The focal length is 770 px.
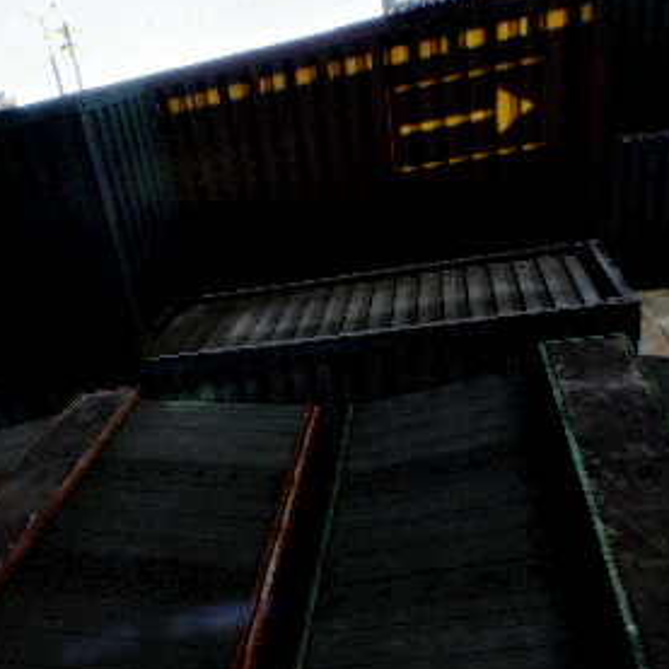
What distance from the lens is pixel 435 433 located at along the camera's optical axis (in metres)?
5.27

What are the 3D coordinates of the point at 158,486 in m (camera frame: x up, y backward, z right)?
(-1.02, -5.02, -1.19)

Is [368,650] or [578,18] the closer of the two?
[368,650]

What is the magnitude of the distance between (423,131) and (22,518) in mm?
7954

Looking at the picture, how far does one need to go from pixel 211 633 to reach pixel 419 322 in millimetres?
6251

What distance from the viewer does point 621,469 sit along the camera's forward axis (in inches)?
160

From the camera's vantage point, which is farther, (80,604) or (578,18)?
(578,18)

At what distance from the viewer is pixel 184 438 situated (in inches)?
224

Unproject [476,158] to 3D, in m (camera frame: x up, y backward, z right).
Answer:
(2.12, -10.92, 1.71)

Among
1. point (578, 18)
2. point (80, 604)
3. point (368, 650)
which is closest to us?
point (368, 650)

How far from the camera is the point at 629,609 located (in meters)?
3.07

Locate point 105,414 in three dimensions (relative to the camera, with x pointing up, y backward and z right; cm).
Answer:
(-61, -577, -177)

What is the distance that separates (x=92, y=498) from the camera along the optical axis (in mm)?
4860

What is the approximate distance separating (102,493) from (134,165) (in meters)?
5.92

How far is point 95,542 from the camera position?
440 cm

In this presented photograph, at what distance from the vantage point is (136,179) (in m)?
9.91

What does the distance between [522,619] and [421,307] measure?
6.79 metres

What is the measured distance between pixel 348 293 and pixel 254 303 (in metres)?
1.36

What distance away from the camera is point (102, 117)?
9.11 m

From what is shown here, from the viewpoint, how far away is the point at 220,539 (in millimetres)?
4453

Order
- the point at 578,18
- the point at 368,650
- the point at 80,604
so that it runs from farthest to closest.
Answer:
the point at 578,18 → the point at 80,604 → the point at 368,650

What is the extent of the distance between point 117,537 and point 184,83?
787 centimetres
